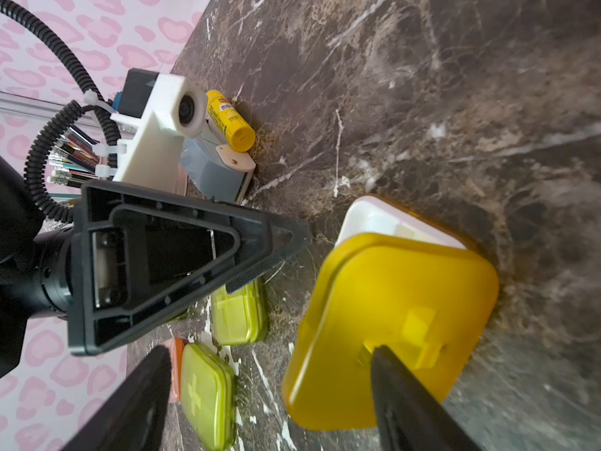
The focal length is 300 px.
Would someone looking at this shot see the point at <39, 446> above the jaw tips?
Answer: No.
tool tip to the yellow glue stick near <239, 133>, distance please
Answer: 0.210 metres.
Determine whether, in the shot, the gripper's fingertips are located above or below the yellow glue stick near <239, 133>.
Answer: Below.
